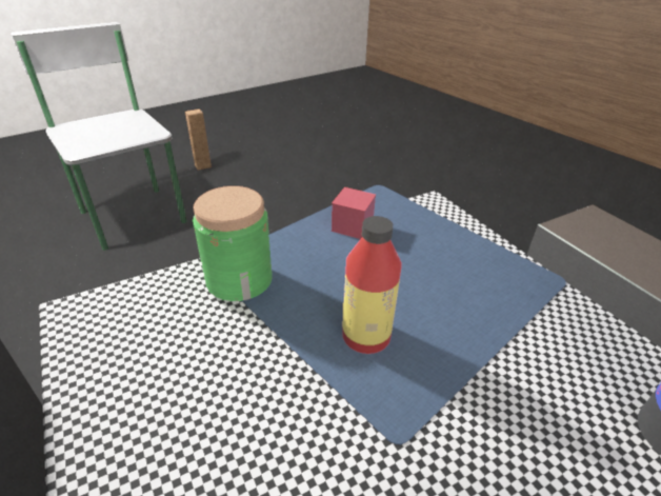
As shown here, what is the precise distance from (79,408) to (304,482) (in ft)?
0.787

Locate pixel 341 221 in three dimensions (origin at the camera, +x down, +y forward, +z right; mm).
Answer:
(-40, 676, 17)

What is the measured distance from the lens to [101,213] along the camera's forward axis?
2.277m

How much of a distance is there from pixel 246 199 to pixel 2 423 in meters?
0.370

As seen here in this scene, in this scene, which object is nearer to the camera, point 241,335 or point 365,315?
point 365,315

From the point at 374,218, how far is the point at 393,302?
9.5 centimetres

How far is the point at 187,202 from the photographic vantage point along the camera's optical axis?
93.59 inches

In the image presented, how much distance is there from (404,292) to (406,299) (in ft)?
0.046

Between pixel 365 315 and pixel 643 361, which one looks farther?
pixel 643 361

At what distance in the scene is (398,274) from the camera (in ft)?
1.469

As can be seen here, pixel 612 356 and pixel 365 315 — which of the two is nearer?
pixel 365 315

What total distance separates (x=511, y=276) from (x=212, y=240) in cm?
40.7

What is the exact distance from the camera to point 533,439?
42.7 centimetres

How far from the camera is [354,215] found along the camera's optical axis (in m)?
0.660

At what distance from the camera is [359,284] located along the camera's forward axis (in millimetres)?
446

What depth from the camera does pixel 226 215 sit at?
499 mm

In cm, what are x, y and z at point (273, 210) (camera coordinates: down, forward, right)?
(-20.0, 233.7, -30.4)

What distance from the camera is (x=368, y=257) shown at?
43.4 cm

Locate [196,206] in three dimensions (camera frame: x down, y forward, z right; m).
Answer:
(-0.048, 0.511, -0.156)

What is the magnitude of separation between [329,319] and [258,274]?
10.5 cm

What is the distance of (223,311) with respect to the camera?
1.819 ft
